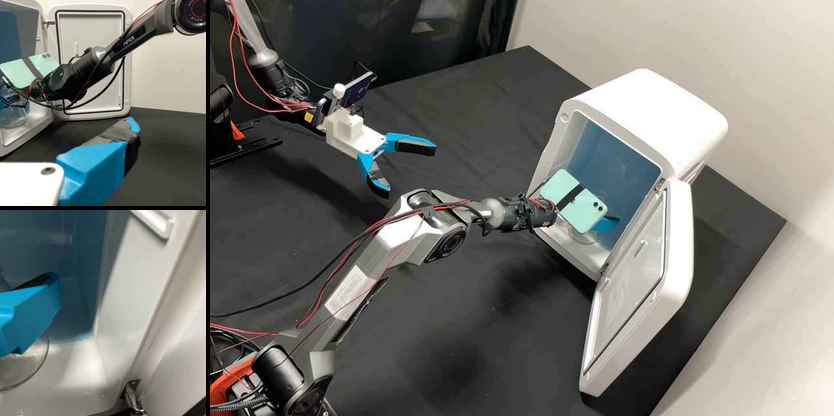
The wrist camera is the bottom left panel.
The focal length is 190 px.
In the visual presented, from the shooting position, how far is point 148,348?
0.12m

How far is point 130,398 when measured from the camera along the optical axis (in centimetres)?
15.1

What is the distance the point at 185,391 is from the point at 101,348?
104 mm

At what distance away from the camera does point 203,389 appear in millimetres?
92

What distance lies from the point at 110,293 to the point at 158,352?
62mm

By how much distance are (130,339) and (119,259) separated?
54 millimetres

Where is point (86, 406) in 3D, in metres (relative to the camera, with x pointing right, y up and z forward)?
(-0.015, -0.087, 0.174)

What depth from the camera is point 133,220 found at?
101mm

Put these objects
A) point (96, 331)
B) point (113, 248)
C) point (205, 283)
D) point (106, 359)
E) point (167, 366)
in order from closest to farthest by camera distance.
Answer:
point (205, 283) → point (167, 366) → point (113, 248) → point (106, 359) → point (96, 331)

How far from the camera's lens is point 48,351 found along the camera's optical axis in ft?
0.69

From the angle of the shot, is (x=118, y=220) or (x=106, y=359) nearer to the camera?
(x=118, y=220)

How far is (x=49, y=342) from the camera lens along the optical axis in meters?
0.22

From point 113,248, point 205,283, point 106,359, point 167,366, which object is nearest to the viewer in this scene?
point 205,283

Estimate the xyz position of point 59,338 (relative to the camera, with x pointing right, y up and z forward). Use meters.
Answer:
(-0.051, -0.030, 0.223)

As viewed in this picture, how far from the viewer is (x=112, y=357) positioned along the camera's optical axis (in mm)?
163

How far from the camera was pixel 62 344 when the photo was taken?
0.715ft

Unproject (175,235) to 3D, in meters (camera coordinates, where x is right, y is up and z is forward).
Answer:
(0.027, 0.029, 0.070)

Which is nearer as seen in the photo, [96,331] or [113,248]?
[113,248]

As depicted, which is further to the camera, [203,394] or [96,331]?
[96,331]

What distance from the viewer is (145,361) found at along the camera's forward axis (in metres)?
0.12

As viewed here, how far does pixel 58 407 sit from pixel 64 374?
31 mm

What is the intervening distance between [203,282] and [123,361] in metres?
0.08
